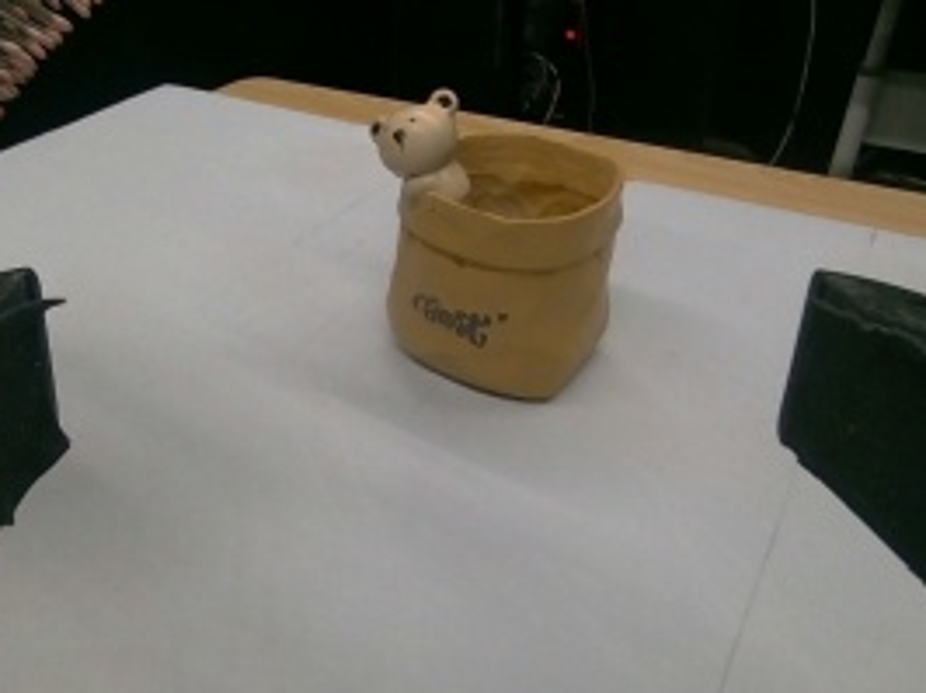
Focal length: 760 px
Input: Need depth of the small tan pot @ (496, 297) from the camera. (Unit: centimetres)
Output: The depth is 25.5 cm.
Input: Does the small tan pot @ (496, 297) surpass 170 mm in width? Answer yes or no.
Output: no
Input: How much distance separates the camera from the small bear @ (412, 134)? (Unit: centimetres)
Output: Roughly 25.0 cm.
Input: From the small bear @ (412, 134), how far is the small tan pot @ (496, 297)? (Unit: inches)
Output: approx 2.4 in
